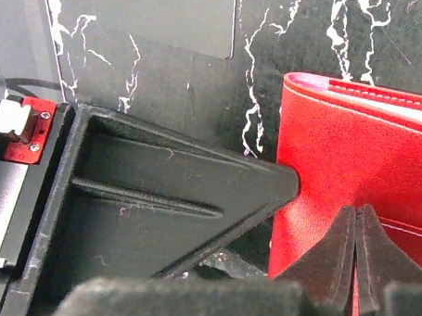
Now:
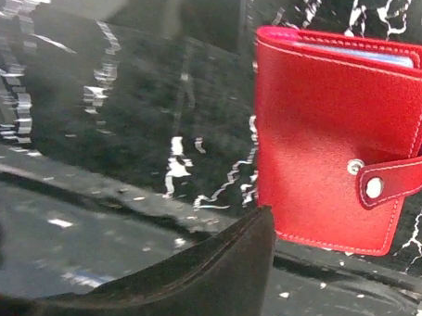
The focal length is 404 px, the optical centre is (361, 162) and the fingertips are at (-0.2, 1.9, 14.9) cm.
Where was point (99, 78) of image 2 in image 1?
[129, 88]
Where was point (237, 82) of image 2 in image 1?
[229, 89]
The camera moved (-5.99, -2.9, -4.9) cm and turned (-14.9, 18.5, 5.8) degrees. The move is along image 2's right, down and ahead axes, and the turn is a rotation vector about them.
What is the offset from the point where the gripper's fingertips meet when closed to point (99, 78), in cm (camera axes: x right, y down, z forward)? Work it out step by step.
Same point in image 1: (129, 88)
Lens distortion: small
Without the rotation = (129, 88) rotated by (14.9, -18.5, -5.8) degrees = (-151, -31)
Disparity in x = -151 - 99 = -250 px
Pixels from centre = -151 - 361 = -512 px
Depth = (focal length * move right - pixels from centre * move ahead) / disparity = (404 * (-5.99) - (-512) * (-4.9)) / (-250) = (-2419.96 - 2508.8) / (-250) = -4928.76 / (-250) = 19.7 cm
Right of the camera ~ -12.9 cm
Down from the camera ~ -4.2 cm
From the fingertips = (right, down, depth) - fingertips = (-12.9, -4.2, 19.7) - (-0.2, 1.9, 14.9) = (-12.7, -6.1, 4.8) cm
Between the fingers? no
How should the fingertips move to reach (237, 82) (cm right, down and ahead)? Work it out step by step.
Same point in image 1: (229, 89)
Lens distortion: small
Without the rotation = (229, 89) rotated by (14.9, -18.5, -5.8) degrees = (22, -29)
Disparity in x = 22 - 237 = -215 px
Pixels from centre = 22 - 361 = -339 px
Depth = (focal length * move right - pixels from centre * move ahead) / disparity = (404 * (-5.99) - (-339) * (-4.9)) / (-215) = (-2419.96 - 1661.1) / (-215) = -4081.06 / (-215) = 19.0 cm
Right of the camera = (x - centre x) * depth / focal length = (237 - 361) * 19.0 / 404 = -5.8 cm
Down from the camera = (y - centre y) * depth / focal length = (82 - 162) * 19.0 / 404 = -3.8 cm
From the fingertips = (right, down, depth) - fingertips = (-5.8, -3.8, 19.0) - (-0.2, 1.9, 14.9) = (-5.6, -5.7, 4.1) cm
Between the fingers? no
